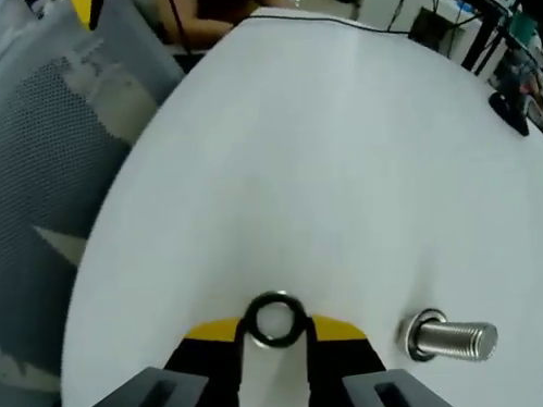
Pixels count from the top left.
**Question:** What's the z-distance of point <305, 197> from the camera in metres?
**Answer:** 0.154

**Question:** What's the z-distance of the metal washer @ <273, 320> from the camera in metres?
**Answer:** 0.122

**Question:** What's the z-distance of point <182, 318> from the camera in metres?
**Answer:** 0.122

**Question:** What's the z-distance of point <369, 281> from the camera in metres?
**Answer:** 0.130

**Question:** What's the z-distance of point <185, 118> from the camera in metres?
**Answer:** 0.187

